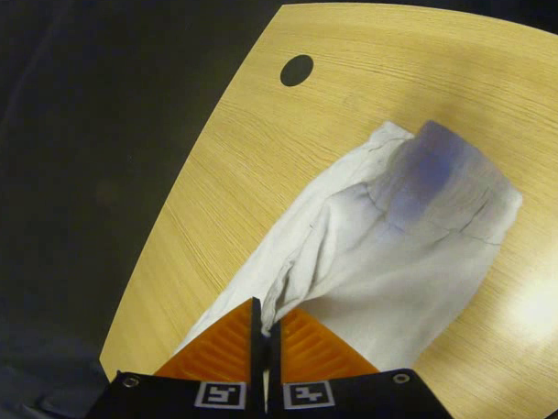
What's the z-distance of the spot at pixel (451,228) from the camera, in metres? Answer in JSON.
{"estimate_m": 0.194}

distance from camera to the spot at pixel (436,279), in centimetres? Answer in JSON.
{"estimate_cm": 18.7}

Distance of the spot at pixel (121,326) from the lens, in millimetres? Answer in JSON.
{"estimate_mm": 586}

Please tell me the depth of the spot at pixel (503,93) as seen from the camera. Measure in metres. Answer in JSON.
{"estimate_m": 0.192}

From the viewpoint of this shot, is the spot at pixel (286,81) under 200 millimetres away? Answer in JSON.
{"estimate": false}

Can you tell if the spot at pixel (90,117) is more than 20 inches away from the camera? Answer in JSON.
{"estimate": false}

